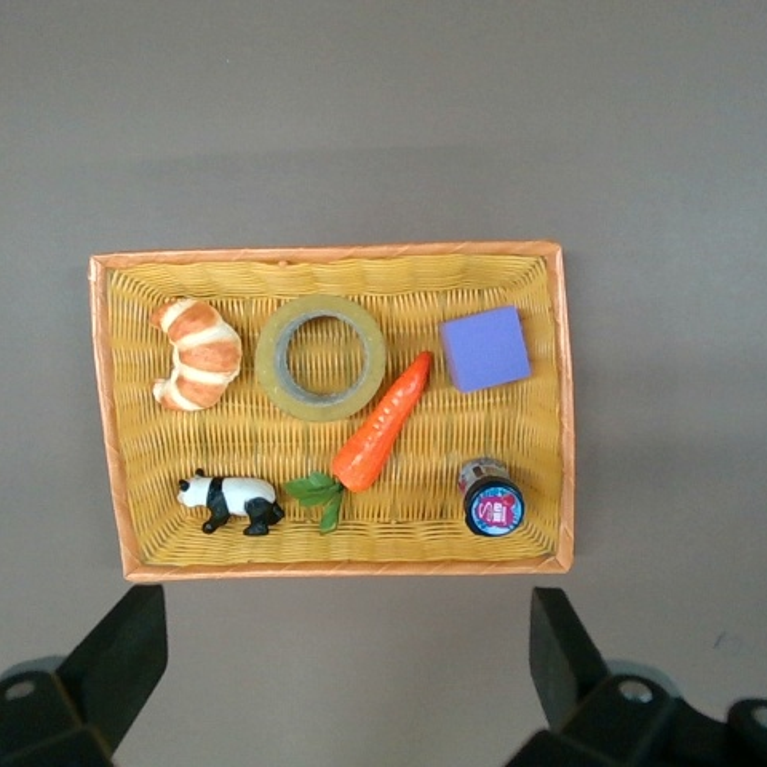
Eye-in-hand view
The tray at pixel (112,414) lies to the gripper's left.
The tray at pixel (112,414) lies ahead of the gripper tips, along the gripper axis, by 36.6 cm.
